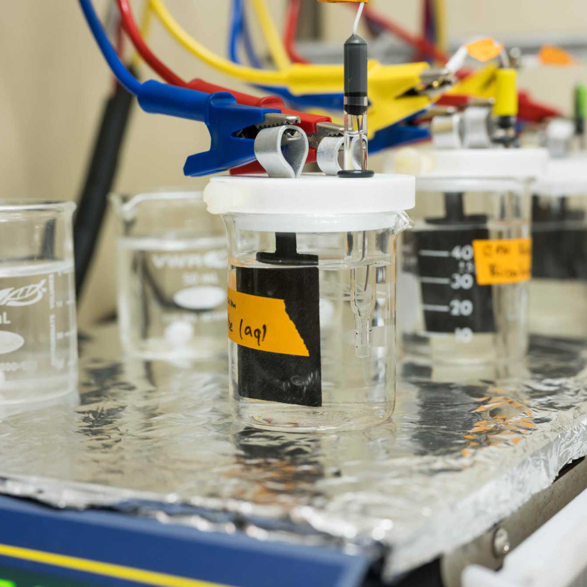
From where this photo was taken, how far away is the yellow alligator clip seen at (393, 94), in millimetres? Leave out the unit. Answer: 406
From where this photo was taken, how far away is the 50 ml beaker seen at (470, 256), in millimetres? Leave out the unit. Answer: 414
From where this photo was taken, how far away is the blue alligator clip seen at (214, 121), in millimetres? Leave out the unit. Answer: 354
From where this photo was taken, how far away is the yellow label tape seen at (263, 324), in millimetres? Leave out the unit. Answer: 334
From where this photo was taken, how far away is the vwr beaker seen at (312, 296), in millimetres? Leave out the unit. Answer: 330
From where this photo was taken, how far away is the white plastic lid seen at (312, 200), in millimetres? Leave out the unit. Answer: 316
